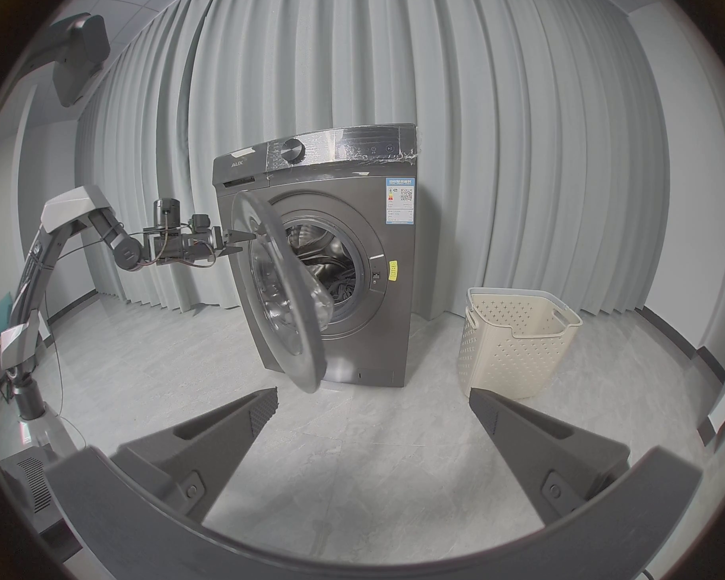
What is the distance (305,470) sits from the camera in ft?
1.561

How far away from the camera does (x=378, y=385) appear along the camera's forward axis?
0.746 meters

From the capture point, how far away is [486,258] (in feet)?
3.259

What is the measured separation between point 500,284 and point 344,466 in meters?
1.127

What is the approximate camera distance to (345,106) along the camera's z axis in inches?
30.50

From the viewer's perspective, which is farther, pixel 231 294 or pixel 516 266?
pixel 231 294

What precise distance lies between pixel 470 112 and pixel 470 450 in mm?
1377

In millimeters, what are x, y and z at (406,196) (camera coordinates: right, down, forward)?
(104, -223, 456)

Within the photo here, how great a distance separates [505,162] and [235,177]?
114.8 centimetres

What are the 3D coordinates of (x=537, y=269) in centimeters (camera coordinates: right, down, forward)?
(99.3, -11.6, 94.3)

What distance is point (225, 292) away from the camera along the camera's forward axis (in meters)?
1.312

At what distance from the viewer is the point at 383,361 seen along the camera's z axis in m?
0.687

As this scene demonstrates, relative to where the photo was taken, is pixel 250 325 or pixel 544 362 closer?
pixel 544 362

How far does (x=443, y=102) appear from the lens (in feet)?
2.229

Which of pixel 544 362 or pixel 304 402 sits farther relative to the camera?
pixel 304 402

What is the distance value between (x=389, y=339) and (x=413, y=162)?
504 mm

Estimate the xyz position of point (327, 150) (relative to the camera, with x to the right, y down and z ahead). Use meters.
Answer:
(-0.086, -0.333, 0.433)

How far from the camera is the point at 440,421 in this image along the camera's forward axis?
603 millimetres

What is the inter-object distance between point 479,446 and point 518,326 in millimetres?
515

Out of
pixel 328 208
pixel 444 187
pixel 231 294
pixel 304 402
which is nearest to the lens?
pixel 328 208

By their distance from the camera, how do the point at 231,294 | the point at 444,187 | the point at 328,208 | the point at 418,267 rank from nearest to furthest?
the point at 328,208 < the point at 444,187 < the point at 418,267 < the point at 231,294

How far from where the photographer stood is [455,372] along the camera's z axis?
2.620 feet

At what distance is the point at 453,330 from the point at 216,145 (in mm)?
1716
